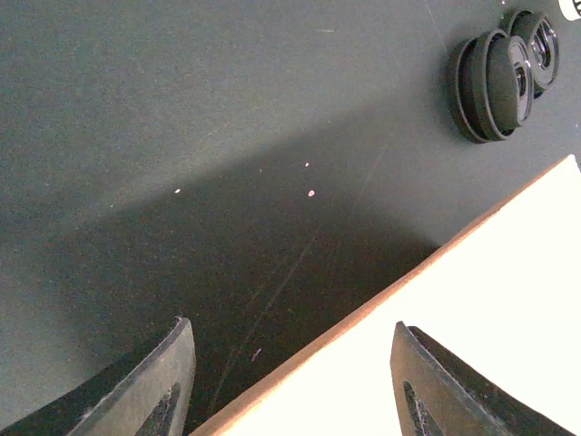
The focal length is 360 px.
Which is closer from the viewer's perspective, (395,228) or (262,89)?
(262,89)

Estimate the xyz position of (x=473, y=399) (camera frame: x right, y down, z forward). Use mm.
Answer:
(30, 29, 57)

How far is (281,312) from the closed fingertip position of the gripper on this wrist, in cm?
11.3

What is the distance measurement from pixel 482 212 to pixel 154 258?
284 millimetres

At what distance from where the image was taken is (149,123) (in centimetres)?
16.5

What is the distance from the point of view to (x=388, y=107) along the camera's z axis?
250mm

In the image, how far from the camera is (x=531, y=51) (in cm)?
32.1

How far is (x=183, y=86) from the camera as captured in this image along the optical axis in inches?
6.80

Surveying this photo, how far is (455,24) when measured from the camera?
0.290m

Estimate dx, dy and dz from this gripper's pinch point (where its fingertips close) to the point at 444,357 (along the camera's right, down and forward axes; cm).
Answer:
(3.0, -0.5, -2.4)

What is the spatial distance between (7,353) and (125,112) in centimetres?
11.0

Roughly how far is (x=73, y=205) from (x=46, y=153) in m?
0.023

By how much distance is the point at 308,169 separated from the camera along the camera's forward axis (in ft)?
0.703

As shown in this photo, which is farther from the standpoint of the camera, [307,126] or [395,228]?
[395,228]

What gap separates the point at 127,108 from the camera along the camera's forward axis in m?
0.159

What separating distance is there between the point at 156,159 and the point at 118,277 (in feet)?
0.186

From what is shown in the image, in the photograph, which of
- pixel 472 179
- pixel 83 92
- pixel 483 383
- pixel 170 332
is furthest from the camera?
pixel 472 179

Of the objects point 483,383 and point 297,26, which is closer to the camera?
point 483,383

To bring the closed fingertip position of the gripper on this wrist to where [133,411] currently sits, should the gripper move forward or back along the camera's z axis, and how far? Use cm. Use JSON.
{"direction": "back", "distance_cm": 3.2}

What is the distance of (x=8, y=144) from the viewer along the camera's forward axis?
0.449 feet

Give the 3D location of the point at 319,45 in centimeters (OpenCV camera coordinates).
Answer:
(1.7, -10.6, 21.6)

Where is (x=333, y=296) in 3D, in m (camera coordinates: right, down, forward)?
(0.027, 0.049, 0.228)

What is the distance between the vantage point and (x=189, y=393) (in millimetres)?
97

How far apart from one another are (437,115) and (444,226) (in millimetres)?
89

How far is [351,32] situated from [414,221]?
0.458 feet

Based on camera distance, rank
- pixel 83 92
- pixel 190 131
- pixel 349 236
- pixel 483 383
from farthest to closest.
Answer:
1. pixel 349 236
2. pixel 190 131
3. pixel 83 92
4. pixel 483 383

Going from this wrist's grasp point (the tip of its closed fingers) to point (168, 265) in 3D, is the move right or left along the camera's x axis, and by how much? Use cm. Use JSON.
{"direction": "left", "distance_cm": 6.0}
